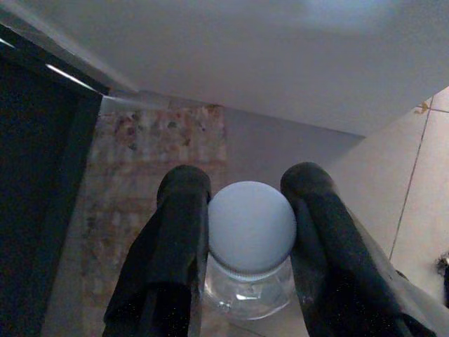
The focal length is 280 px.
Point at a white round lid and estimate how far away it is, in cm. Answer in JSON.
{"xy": [251, 217], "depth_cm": 8.2}
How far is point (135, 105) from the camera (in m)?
0.75
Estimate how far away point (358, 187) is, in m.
0.61
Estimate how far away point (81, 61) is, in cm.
59.2
